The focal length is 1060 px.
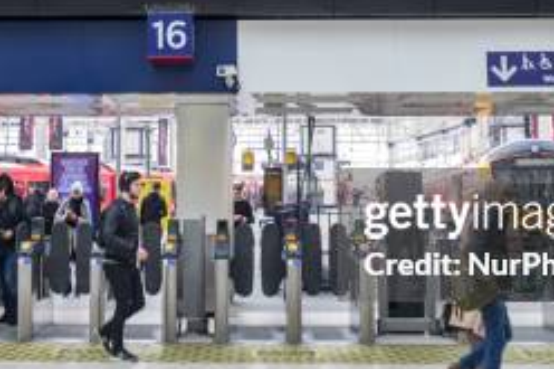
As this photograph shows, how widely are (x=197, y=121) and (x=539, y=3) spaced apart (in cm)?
397

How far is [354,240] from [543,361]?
8.73ft

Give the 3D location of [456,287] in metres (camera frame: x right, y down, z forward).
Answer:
(1.39, 0.79, 8.49)

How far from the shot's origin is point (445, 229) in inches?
457

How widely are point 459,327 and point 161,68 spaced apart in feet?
15.7

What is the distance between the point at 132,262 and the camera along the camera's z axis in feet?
33.1

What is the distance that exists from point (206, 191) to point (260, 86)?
1.38m

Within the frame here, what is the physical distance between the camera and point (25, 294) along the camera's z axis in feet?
37.5

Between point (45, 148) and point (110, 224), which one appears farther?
point (45, 148)

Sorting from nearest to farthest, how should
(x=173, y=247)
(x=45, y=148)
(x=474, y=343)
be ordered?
(x=474, y=343), (x=173, y=247), (x=45, y=148)

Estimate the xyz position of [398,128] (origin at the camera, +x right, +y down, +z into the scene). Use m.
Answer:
(4.86, -2.26, 43.03)

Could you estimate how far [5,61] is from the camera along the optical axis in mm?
11656

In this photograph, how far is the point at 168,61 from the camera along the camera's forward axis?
37.9 ft

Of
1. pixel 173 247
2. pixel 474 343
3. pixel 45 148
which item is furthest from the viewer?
pixel 45 148

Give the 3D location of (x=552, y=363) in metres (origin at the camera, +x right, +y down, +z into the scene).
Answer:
(2.62, 1.69, 10.55)

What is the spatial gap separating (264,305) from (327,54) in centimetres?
451

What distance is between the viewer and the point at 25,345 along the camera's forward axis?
11020 millimetres

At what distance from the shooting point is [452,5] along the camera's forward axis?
37.9 ft

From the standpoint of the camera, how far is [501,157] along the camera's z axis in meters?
19.6

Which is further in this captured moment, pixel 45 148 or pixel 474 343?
pixel 45 148

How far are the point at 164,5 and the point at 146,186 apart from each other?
11.2 meters

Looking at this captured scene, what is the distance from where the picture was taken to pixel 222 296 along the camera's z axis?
11265mm

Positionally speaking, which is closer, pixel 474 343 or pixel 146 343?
pixel 474 343
